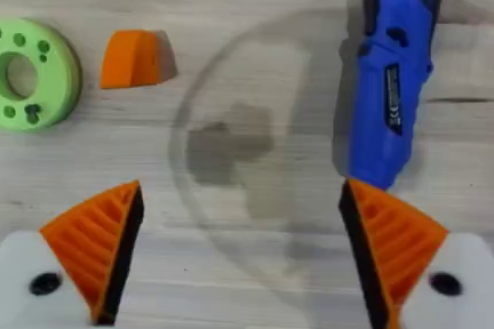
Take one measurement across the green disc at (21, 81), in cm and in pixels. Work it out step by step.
True size: about 8.6 cm
Endpoints: (21, 18), (21, 129)
Size in pixels = 129 - 18 = 111 px
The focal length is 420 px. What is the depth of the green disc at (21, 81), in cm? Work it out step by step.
Distance = focal length * true size / size in pixels = 420 * 8.6 / 111 = 32.5 cm
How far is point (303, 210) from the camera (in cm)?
36.6
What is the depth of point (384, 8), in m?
0.293
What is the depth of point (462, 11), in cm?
32.2
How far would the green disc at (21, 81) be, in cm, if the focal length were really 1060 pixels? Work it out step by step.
Distance = focal length * true size / size in pixels = 1060 * 8.6 / 111 = 82.1 cm
